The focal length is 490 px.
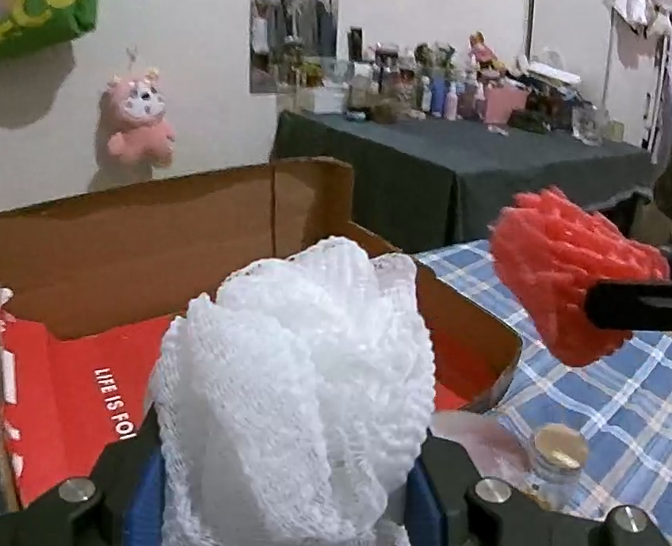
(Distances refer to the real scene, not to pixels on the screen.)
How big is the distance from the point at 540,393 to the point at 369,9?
4.453 feet

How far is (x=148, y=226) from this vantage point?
409 mm

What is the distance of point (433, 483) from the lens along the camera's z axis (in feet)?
0.266

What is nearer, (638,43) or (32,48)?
(32,48)

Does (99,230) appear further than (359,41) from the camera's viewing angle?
No

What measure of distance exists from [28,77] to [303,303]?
1.180 metres

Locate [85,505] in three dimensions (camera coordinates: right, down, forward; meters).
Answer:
(-0.041, 0.039, 0.067)

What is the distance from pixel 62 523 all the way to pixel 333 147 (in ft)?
3.868

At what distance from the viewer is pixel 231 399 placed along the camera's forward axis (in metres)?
0.084

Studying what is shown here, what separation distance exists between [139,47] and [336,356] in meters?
1.220

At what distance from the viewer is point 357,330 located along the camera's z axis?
0.096 meters

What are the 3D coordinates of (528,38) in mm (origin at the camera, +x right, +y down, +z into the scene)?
(876, -1028, 1862)

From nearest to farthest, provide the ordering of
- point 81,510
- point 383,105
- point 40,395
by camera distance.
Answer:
point 81,510
point 40,395
point 383,105

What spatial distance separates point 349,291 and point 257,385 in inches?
1.27

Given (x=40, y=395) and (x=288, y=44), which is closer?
(x=40, y=395)

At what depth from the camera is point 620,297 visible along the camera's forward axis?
0.507ft

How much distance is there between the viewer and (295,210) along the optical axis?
1.622 ft

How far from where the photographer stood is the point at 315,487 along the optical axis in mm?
78

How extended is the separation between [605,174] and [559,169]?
0.326 metres

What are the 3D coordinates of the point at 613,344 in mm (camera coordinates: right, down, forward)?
(110, 27, 168)

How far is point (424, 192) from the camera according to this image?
962 millimetres

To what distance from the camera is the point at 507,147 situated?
3.837 feet

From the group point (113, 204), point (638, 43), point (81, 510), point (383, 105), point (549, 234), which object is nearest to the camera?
point (81, 510)
